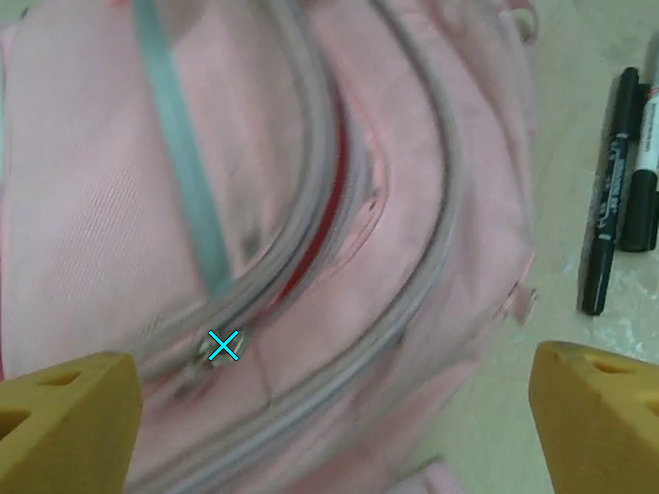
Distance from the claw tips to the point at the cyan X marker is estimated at 2.3 in.
